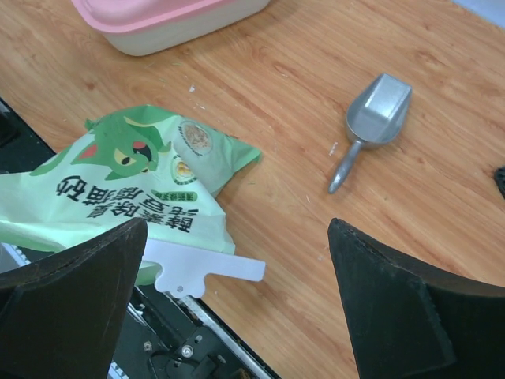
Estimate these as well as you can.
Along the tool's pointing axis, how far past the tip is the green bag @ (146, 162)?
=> ~18.2 centimeters.
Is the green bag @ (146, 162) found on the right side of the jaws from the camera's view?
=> No.
